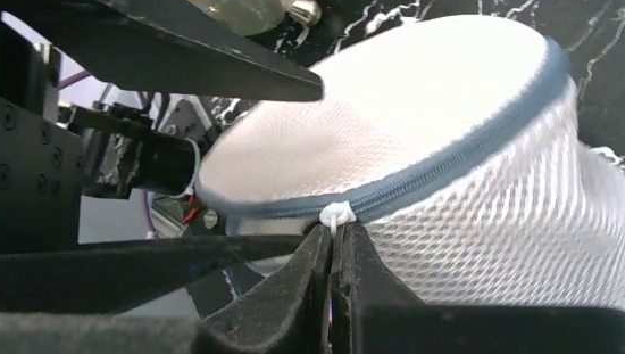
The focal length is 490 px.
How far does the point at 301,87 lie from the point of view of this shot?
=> 16.4 centimeters
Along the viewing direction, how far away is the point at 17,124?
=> 13.3 centimeters
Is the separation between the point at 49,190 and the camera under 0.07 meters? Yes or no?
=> no
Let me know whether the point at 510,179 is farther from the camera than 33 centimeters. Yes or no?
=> no
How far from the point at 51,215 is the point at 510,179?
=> 13.9 centimeters
